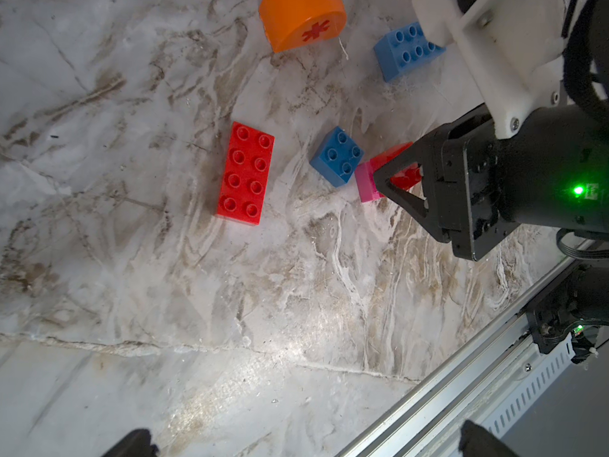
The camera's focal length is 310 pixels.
Operator: Ignoring left-right and up-down, how far ahead of the fingers along the approach axis is the red square at 249,154? Reply in plain English.
Robot: I'd say 175mm.
Operator: What left-right shift would put the TCP in line with the red square at 249,154? Reply in plain English.
Robot: Just about 42mm to the left.
Operator: Determine whether the small blue brick at 403,51 is within 100mm of the end-effector fingertips. Answer yes or no.
Robot: no
Operator: Along the hand's up/down axis, how far is the red square at 249,154 from the gripper's pointing line? Reply in plain English.
Robot: I'd say 53mm up.
